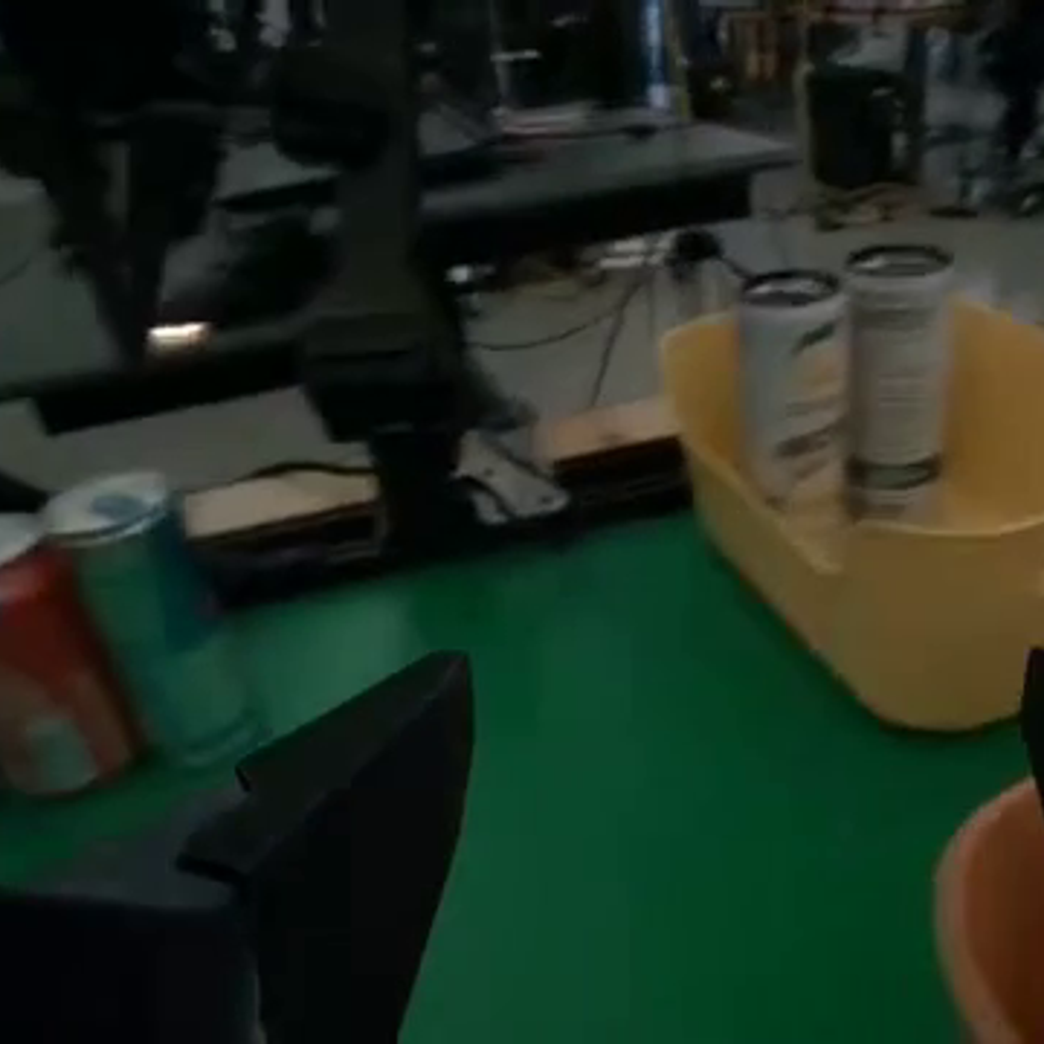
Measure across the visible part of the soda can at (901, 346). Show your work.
Physical size ~ 13.7 cm
Edges: (901, 245), (901, 497)
Size in the image = 497 - 245 = 252 px
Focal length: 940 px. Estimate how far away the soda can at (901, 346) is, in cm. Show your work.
Depth = focal length * physical size / size in the image = 940 * 13.7 / 252 = 51.1 cm
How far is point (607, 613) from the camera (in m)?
0.517
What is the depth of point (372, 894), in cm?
7.7
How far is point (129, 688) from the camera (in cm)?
42.2
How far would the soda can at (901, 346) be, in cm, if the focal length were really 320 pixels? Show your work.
Depth = focal length * physical size / size in the image = 320 * 13.7 / 252 = 17.4 cm
